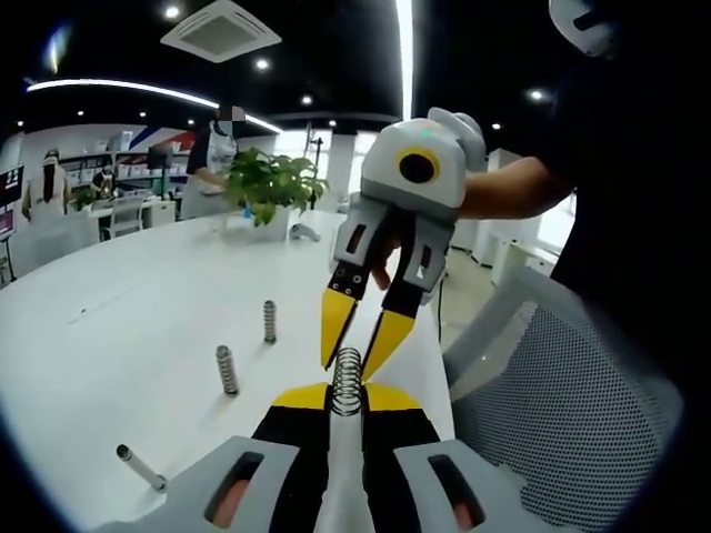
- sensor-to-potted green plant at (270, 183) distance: 69.5cm.
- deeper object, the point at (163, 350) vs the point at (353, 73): The point at (353, 73).
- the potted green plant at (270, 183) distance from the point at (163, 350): 62.2cm.
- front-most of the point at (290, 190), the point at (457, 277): The point at (290, 190).
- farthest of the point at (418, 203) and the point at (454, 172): The point at (418, 203).
